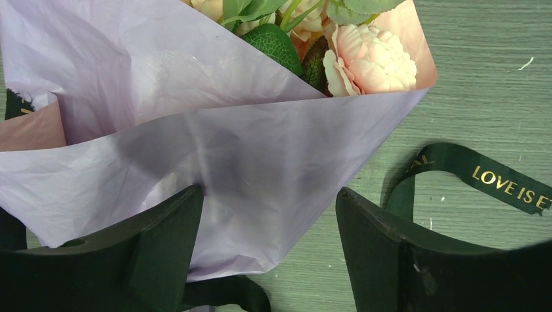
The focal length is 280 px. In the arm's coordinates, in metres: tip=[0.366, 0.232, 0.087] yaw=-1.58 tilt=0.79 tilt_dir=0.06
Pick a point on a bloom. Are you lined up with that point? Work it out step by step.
Bloom: at (368, 64)
Where the gripper would land if lowered vertically: (266, 193)
Error right in the image ≈ 0.051 m
Error up in the image ≈ 0.066 m
Image right, in the arm's axes = (cos(yaw), sin(yaw)) = (cos(-1.58), sin(-1.58)) = (-0.009, -1.000)
Image up, in the arm's axes = (-sin(yaw), cos(yaw)) = (1.000, -0.009)
Move = error right × image right + error up × image up = 0.051 × (-0.009, -1.000) + 0.066 × (1.000, -0.009) = (0.066, -0.052) m
Goal = tip + move = (0.366, 0.232) + (0.066, -0.052) = (0.432, 0.180) m
Distance to move = √(0.066² + (-0.052)²) = 0.084 m
Lined up (within 0.02 m)? 0.084 ≥ 0.02, so no
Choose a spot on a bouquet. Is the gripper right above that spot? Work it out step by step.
Bouquet: at (242, 97)
Where the gripper would land if lowered vertically: (266, 193)
Error right in the image ≈ -0.010 m
Error up in the image ≈ 0.049 m
Image right, in the arm's axes = (cos(yaw), sin(yaw)) = (cos(-1.58), sin(-1.58)) = (-0.009, -1.000)
Image up, in the arm's axes = (-sin(yaw), cos(yaw)) = (1.000, -0.009)
Move = error right × image right + error up × image up = -0.010 × (-0.009, -1.000) + 0.049 × (1.000, -0.009) = (0.049, 0.010) m
Goal = tip + move = (0.366, 0.232) + (0.049, 0.010) = (0.415, 0.242) m
Distance to move = √(0.049² + 0.010²) = 0.050 m
Lined up (within 0.02 m)? 0.050 ≥ 0.02, so no
